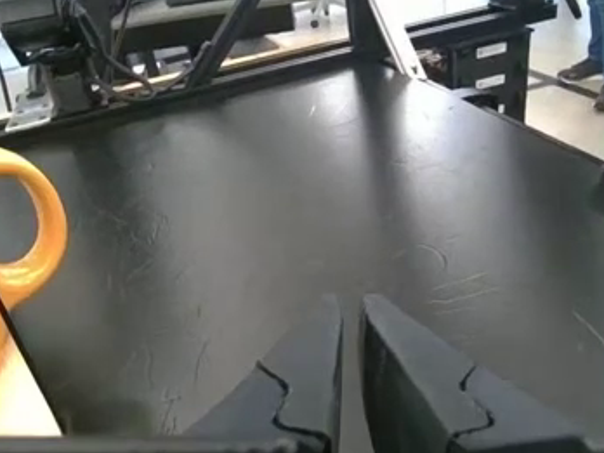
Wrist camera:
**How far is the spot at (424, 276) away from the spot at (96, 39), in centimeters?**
approximately 51.1 cm

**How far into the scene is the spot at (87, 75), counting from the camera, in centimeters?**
approximately 64.9 cm

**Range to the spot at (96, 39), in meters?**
approximately 0.644 m

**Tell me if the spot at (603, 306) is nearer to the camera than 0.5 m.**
yes

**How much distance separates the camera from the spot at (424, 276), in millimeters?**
approximately 315 mm

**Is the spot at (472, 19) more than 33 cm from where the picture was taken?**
yes

